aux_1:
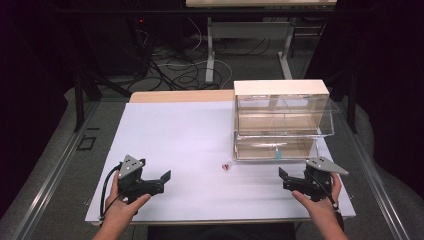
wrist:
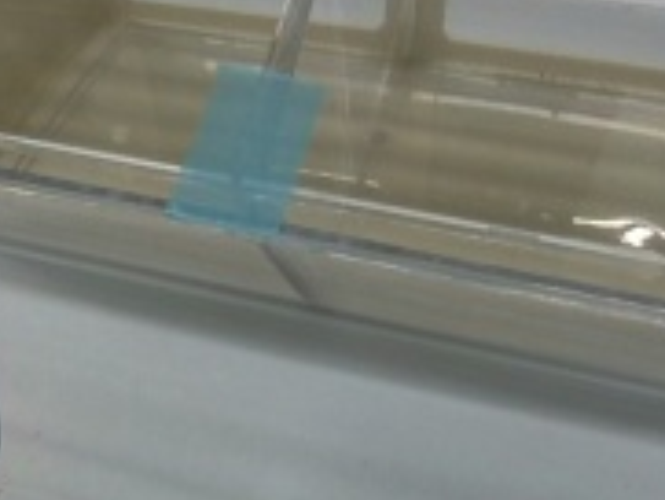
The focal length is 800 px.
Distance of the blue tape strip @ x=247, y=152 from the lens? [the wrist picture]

Estimated at 13.8 centimeters.

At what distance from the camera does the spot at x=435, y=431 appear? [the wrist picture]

20.6 centimeters, roughly.

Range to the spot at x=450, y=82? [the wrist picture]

29.1 centimeters, roughly.

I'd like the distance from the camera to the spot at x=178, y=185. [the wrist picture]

13.8 centimeters or so.

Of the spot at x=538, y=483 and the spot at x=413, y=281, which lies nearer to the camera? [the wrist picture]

The spot at x=413, y=281 is the nearer one.

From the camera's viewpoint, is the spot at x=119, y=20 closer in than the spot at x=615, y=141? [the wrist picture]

no

